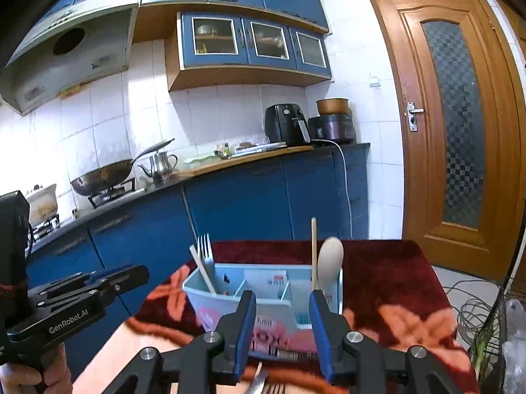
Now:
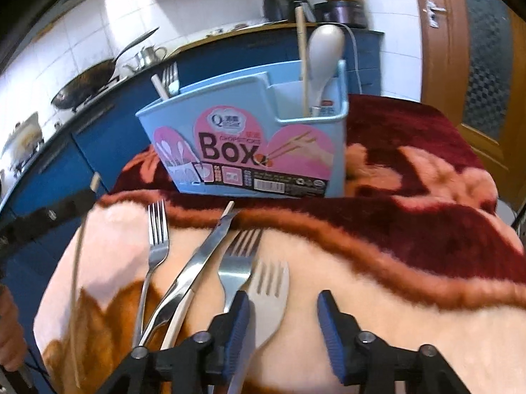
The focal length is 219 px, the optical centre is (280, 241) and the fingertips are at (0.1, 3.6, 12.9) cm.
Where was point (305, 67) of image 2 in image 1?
[315, 273]
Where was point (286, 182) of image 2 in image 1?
[299, 354]
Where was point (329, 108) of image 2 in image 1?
[329, 300]
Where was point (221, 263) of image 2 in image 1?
out of view
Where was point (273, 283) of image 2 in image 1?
out of view
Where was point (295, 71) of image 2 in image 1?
[307, 274]
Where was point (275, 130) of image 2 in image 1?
[296, 331]
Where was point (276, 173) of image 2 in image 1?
[293, 350]
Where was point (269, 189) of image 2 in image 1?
[287, 357]
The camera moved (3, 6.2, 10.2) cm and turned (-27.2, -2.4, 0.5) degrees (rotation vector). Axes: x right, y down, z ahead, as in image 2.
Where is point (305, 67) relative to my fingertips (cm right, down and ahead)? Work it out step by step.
In image 1: (315, 273)
Lens distortion: too large to triangulate
Estimated depth ≈ 13.6 cm
Right of the camera ≈ 2.1 cm
Down from the camera ≈ -14.2 cm
Offset = (right, down, depth) - fingertips = (2.1, -14.2, 13.6) - (0.1, 3.6, 12.9) = (2.0, -17.8, 0.7) cm
Between the fingers? no
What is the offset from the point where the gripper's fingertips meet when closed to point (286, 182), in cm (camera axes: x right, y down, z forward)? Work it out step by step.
In image 1: (299, 354)
Lens distortion: too large to triangulate
Estimated depth ≈ 17.4 cm
Right of the camera = (x - centre x) * depth / focal length = (286 - 280) * 17.4 / 219 = 0.5 cm
Down from the camera = (y - centre y) * depth / focal length = (182 - 241) * 17.4 / 219 = -4.7 cm
Offset = (right, down, depth) - fingertips = (0.5, -4.7, 17.4) - (0.1, 3.6, 12.9) = (0.4, -8.3, 4.5) cm
Between the fingers? no
